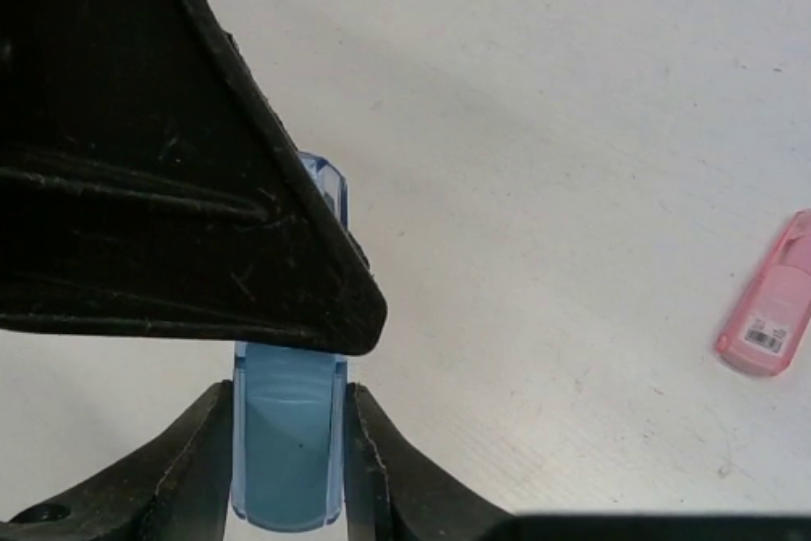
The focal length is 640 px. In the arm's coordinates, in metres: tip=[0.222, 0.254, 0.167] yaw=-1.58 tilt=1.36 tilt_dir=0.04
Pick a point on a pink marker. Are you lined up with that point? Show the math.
Pink marker: pixel (760, 338)
Spot straight below the gripper: (290, 401)
Offset right in the picture ≈ 0.166 m
Offset up in the picture ≈ 0.065 m
Picture right, in the arm's axes = (cos(yaw), sin(yaw)) = (cos(-1.58), sin(-1.58)) = (-0.009, -1.000)
Picture up, in the arm's axes = (-sin(yaw), cos(yaw)) = (1.000, -0.009)
Move = offset right · picture right + offset up · picture up = 0.166 · (-0.009, -1.000) + 0.065 · (1.000, -0.009) = (0.064, -0.167) m
Target = tip + move = (0.222, 0.254) + (0.064, -0.167) = (0.286, 0.087) m
Length of the move = √(0.064² + (-0.167)²) = 0.179 m
Lined up (within 0.02 m)? 0.179 ≥ 0.02, so no
